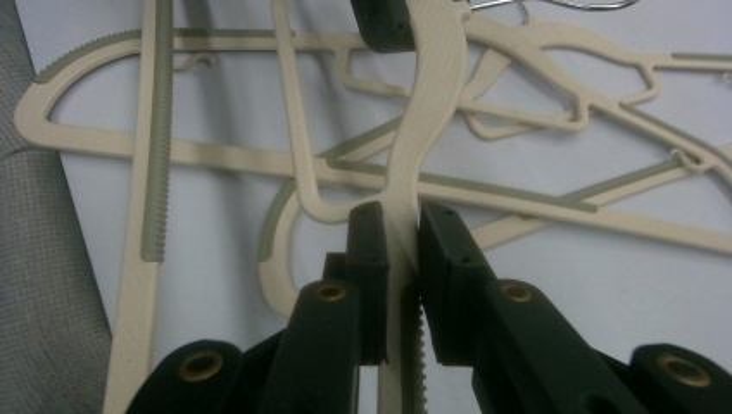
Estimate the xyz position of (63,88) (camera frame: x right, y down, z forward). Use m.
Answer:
(-0.139, -0.054, 0.171)

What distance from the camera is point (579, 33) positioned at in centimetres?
25.7

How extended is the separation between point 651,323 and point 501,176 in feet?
0.38

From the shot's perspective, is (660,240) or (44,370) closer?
(44,370)

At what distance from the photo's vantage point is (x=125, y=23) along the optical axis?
0.618 feet

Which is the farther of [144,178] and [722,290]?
[722,290]

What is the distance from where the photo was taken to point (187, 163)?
0.569 feet

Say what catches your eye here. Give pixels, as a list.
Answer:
- hanger [406,207]

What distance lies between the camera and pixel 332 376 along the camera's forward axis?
5.0 cm

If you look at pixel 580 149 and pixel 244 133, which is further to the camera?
pixel 580 149

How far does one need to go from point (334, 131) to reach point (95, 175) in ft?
0.36

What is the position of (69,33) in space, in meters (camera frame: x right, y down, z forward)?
(-0.143, -0.084, 0.181)

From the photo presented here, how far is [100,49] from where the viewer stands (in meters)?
0.18

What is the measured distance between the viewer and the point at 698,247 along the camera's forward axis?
228 millimetres

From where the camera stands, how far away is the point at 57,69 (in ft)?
0.57

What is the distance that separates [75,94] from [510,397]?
21.1 cm

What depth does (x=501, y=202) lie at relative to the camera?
7.88 inches

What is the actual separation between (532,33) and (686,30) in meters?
0.14
